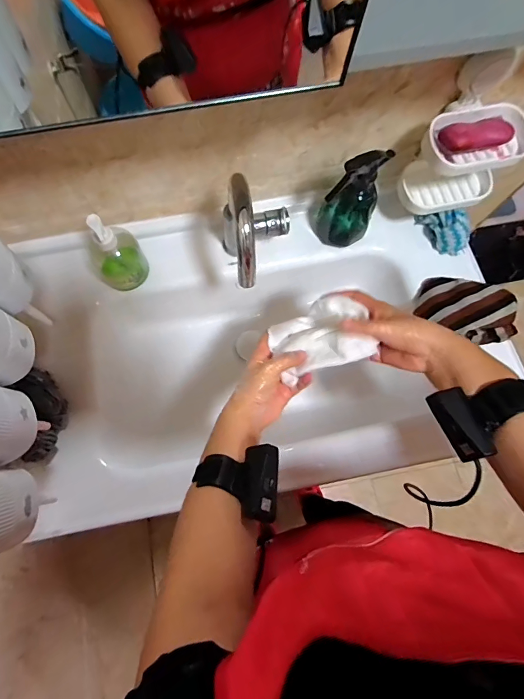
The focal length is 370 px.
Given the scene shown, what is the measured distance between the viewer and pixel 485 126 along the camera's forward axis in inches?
19.29

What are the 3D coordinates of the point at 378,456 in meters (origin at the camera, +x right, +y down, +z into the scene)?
(0.173, 0.160, 0.599)

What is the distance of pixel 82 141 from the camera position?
0.432 meters

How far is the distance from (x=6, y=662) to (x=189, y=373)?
17.23 inches

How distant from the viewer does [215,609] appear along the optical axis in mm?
318

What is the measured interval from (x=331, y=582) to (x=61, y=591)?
21.36 inches

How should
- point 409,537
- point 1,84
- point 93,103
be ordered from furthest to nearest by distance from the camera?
1. point 93,103
2. point 1,84
3. point 409,537

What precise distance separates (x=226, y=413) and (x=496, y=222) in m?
1.521

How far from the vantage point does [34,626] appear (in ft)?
1.699

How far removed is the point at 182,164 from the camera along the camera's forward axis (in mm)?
508

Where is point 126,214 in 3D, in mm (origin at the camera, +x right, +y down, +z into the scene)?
(-228, -227, 579)

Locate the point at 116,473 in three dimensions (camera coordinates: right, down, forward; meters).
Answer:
(-0.229, 0.188, 0.568)

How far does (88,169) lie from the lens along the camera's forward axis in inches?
18.78

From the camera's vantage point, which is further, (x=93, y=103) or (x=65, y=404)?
(x=93, y=103)

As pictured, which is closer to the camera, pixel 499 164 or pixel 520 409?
pixel 520 409

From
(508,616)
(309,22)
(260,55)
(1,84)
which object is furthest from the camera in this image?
(260,55)

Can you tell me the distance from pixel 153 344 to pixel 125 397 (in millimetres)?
104

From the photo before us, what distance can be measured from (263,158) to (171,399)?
0.426 metres

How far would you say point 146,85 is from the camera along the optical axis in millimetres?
530

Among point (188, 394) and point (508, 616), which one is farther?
point (188, 394)

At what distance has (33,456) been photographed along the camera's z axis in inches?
19.65

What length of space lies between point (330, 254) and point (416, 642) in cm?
53.6

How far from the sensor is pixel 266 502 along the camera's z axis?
37.4 centimetres
